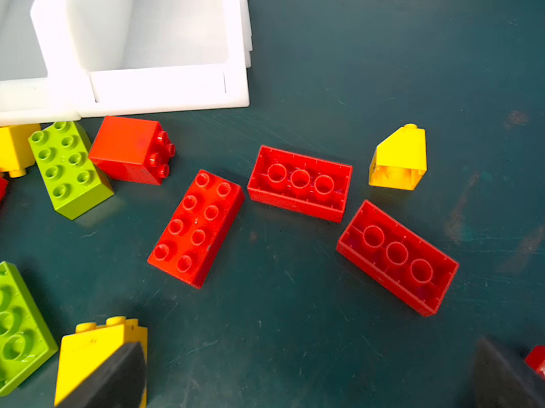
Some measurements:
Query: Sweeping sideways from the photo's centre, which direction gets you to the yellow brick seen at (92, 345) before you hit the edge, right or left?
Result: left
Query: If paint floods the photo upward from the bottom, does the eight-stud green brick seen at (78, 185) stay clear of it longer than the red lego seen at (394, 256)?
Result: yes
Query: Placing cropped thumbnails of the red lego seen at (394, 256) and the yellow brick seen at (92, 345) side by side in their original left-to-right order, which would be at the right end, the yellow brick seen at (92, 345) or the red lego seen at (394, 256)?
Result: the red lego
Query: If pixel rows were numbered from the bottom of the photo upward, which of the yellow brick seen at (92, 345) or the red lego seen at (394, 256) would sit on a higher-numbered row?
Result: the red lego
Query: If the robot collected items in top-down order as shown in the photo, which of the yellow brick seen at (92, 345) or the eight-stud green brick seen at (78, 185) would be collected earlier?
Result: the eight-stud green brick
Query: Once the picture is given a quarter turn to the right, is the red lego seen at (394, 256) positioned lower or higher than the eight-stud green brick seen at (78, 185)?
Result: lower
